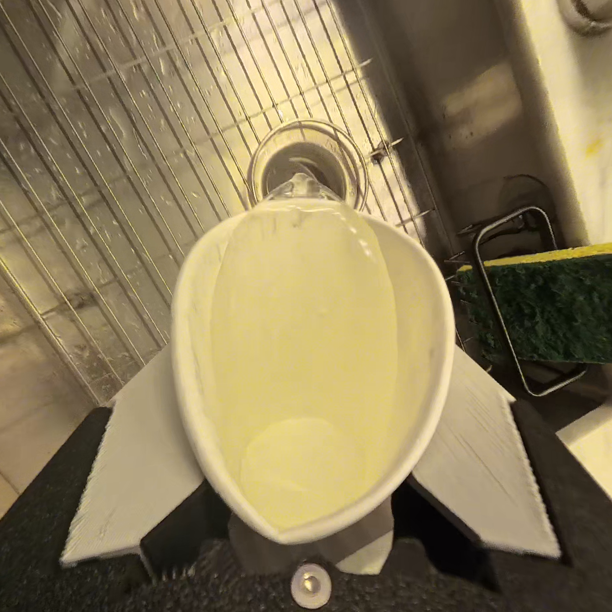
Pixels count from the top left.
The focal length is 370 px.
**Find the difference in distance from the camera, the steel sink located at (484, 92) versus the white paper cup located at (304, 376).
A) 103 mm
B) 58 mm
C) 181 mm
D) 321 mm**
C) 181 mm

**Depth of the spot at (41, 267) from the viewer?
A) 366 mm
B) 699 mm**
A) 366 mm

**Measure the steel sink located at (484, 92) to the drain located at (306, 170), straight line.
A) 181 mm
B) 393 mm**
A) 181 mm

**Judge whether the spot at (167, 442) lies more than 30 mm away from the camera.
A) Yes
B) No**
A) Yes

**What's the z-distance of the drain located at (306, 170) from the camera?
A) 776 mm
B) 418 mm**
B) 418 mm

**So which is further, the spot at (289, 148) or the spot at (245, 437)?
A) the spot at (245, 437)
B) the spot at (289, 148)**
B) the spot at (289, 148)

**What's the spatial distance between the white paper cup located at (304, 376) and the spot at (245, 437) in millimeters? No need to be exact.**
26 mm

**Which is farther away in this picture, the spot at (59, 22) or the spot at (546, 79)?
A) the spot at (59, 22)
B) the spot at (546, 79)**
A) the spot at (59, 22)

